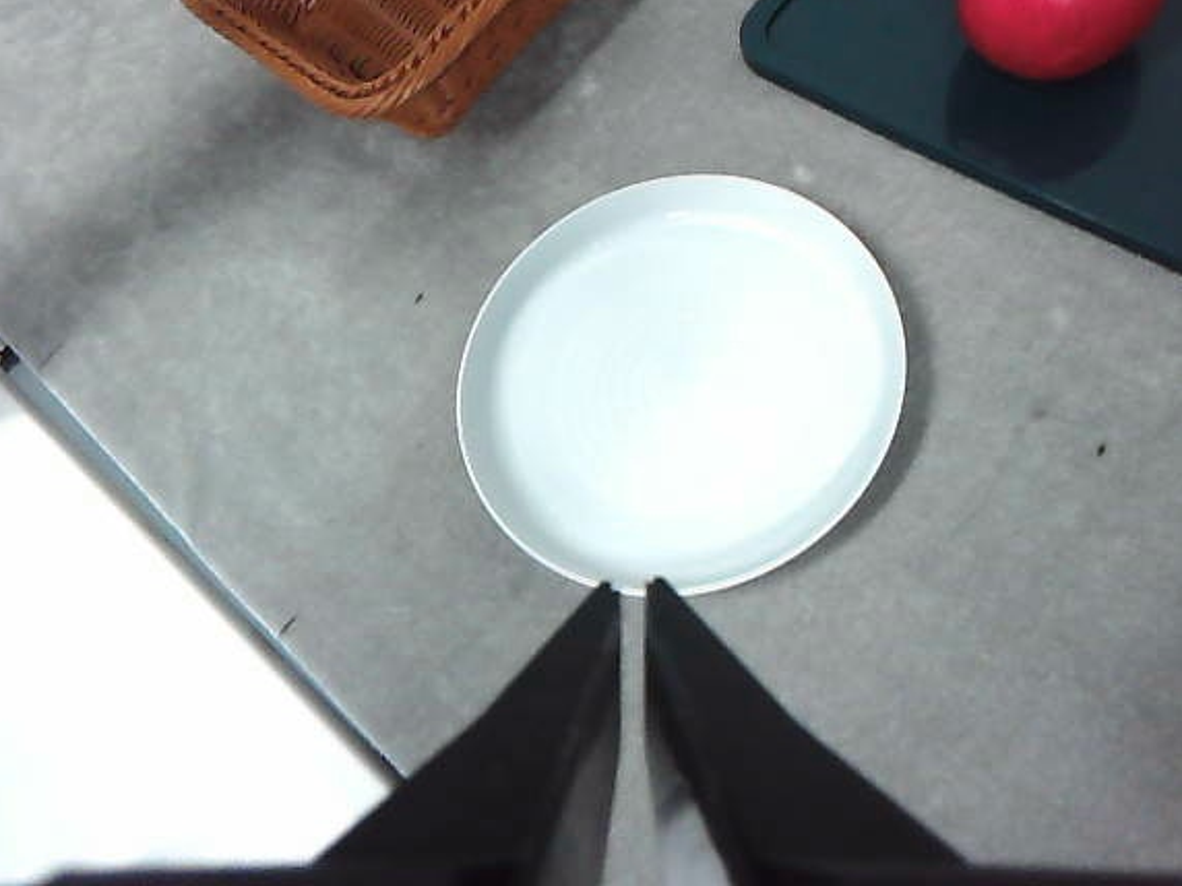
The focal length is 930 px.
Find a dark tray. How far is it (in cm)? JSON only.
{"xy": [1145, 151], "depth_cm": 37.5}
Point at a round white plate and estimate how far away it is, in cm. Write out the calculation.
Position in the image: (682, 389)
Endpoints: (459, 384), (904, 384)
Size in the image = 904 - 459 = 445 px
Real size ≈ 18.4 cm
Depth = focal length × real size / size in the image = 930 × 18.4 / 445 = 38.5 cm
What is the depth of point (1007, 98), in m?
0.402
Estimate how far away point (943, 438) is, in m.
0.356
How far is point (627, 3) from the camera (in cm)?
48.9
